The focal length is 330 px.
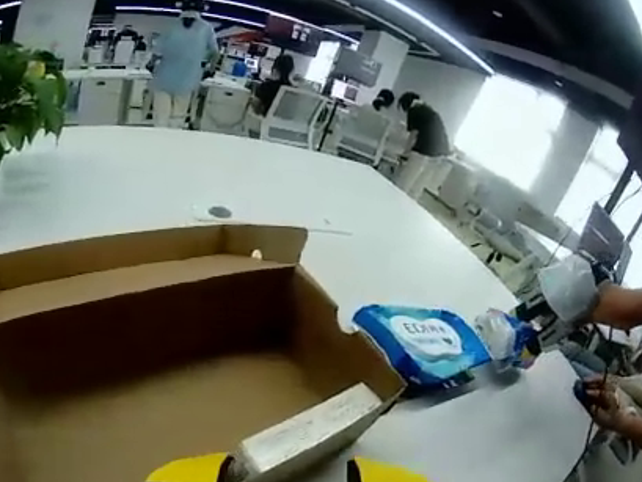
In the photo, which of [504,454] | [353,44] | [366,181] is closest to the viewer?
[504,454]

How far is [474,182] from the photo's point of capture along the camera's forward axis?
13.245 ft

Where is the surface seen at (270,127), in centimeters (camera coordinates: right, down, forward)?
(-39.1, -94.7, 261.1)

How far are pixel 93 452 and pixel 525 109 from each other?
5.268 m

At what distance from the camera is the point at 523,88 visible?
150.31 inches

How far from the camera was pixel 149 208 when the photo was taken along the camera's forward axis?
488 millimetres

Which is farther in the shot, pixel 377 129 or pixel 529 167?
pixel 529 167

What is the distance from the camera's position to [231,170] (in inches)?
29.07

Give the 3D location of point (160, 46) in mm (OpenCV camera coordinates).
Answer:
(-1176, -1613, 2067)

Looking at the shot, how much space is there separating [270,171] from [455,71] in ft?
17.532

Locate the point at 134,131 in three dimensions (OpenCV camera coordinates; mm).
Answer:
(-531, -350, 829)

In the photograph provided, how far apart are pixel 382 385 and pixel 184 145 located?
0.798 m

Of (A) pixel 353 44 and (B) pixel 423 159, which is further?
(A) pixel 353 44

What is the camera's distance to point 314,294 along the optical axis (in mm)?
291

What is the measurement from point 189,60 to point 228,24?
12.938 feet

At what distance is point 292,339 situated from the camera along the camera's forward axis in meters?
0.314

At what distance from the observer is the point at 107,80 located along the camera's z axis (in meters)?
2.233

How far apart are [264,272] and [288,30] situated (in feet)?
10.466

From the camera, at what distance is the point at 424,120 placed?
3.024 metres

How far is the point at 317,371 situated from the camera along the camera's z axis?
29.3cm

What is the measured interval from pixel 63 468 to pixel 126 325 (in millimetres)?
126

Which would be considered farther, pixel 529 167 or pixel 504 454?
pixel 529 167

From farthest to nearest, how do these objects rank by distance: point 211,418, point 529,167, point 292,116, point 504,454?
point 529,167, point 292,116, point 504,454, point 211,418
